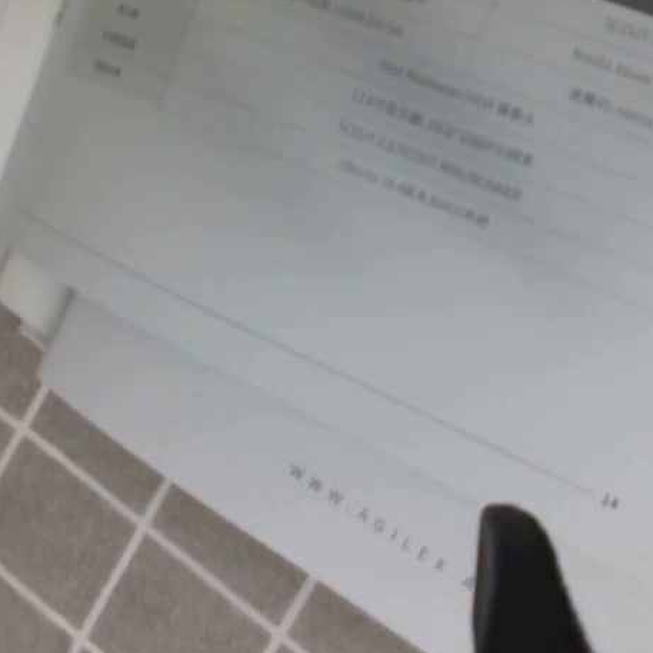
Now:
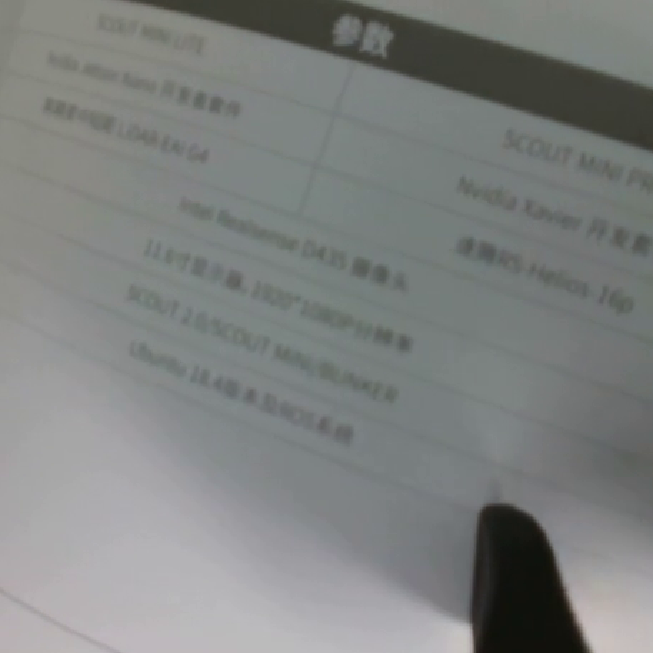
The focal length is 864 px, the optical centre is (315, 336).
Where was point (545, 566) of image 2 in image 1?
on the gripper
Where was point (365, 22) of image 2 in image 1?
out of view
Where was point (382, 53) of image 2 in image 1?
out of view
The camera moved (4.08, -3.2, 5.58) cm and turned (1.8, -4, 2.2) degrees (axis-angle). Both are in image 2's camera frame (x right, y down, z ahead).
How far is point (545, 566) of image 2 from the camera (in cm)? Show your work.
Match in image 1: it moves with the camera, so can't triangulate
Depth by eye ≈ 9.8 cm
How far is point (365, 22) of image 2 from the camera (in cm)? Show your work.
Match in image 1: out of view, so can't triangulate
Depth by eye ≈ 12.1 cm
